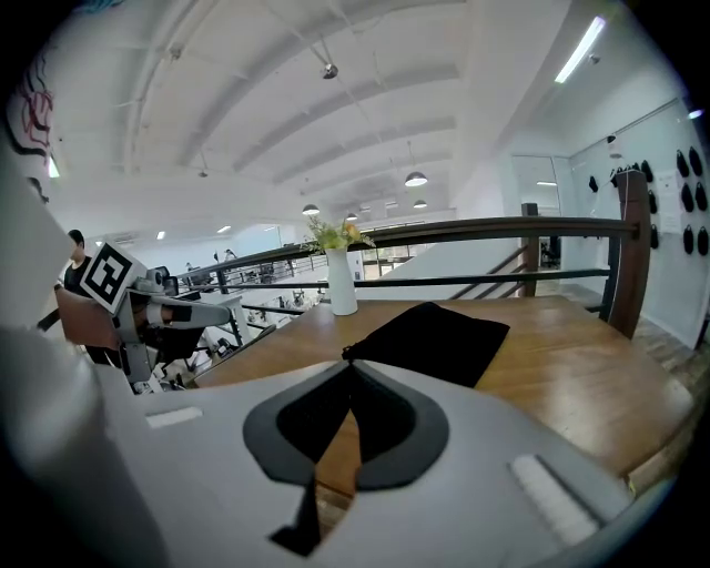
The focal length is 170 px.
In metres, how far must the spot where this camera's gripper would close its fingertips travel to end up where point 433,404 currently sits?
0.064

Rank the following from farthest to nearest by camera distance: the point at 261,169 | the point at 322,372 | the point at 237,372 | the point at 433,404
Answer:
the point at 261,169
the point at 237,372
the point at 322,372
the point at 433,404

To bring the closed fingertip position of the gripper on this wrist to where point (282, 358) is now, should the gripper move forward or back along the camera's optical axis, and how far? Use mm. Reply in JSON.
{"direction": "forward", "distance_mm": 282}

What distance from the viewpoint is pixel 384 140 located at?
120.17 inches

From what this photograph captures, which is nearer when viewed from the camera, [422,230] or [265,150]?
[422,230]

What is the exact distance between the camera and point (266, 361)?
0.382 metres

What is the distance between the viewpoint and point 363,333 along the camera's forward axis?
465 mm

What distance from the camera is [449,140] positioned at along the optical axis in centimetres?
281.1

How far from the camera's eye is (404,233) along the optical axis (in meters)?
0.691

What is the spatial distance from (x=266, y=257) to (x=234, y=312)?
20.00 inches

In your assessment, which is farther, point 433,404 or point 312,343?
point 312,343

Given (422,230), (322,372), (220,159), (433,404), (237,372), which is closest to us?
(433,404)

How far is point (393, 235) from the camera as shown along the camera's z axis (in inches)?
27.95

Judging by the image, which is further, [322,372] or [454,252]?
[454,252]

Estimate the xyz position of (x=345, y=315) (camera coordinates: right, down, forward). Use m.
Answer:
(-0.028, 0.130, 0.609)

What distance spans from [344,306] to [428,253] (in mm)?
1645

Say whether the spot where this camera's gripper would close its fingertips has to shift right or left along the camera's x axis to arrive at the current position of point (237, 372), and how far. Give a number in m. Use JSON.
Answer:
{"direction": "left", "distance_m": 0.279}

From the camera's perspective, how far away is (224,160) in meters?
2.760

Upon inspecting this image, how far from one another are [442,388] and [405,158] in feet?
15.796

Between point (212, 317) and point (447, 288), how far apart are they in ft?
6.645

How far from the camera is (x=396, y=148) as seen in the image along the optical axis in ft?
10.633

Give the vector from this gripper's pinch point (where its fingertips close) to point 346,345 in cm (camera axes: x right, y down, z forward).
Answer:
(-1.0, 11.6, 31.2)

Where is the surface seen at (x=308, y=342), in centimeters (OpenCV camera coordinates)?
(-12.6, 17.7, 45.5)

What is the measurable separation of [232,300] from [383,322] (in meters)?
1.140

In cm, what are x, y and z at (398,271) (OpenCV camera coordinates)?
(56.3, -11.3, 202.8)

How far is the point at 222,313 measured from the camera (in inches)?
6.83

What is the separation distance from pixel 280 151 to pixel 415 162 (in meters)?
3.310
